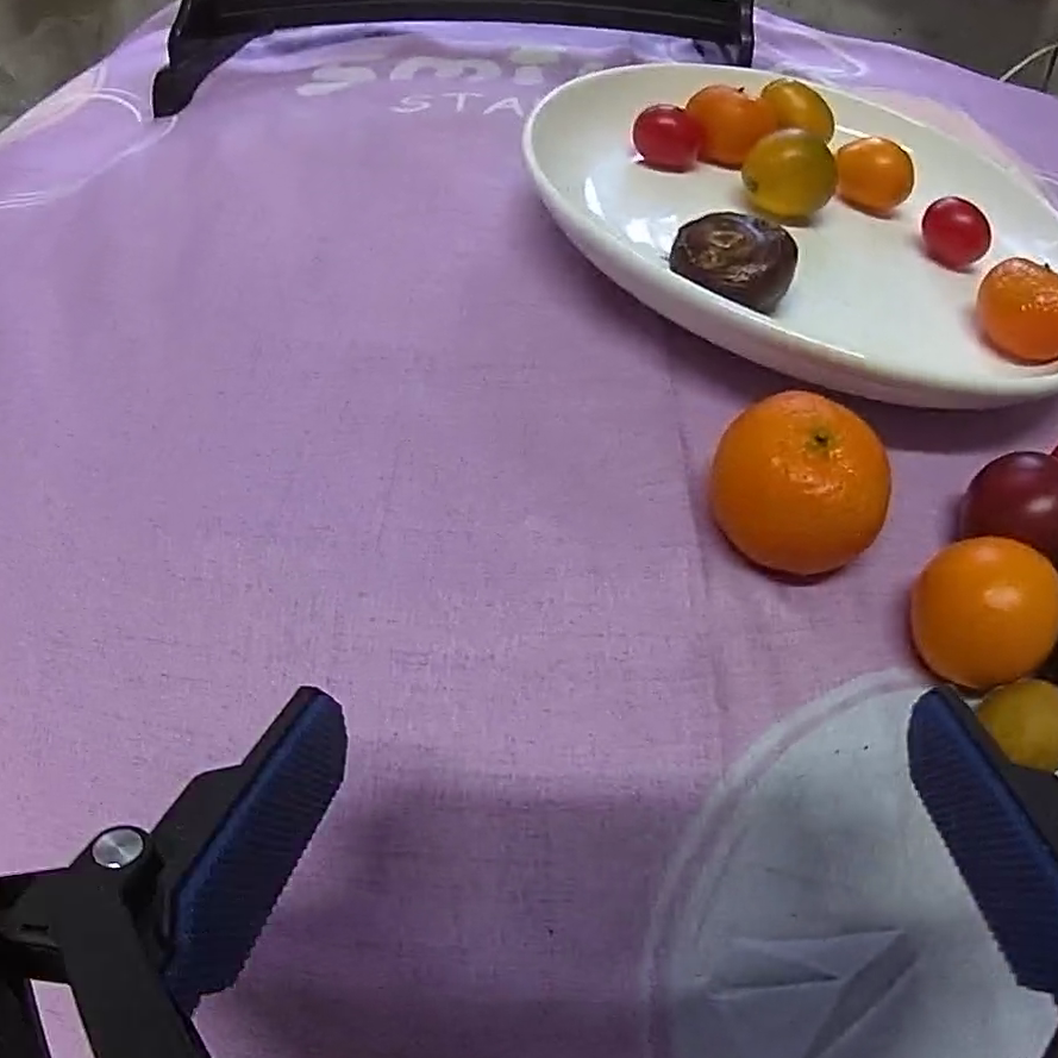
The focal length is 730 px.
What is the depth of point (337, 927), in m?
0.118
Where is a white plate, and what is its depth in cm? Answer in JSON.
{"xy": [870, 318], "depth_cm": 25.2}
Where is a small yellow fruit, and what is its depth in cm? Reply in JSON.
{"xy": [1028, 715], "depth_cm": 14.2}
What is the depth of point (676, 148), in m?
0.291
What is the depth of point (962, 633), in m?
0.153
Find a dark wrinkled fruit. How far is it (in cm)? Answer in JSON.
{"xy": [731, 254], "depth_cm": 22.3}
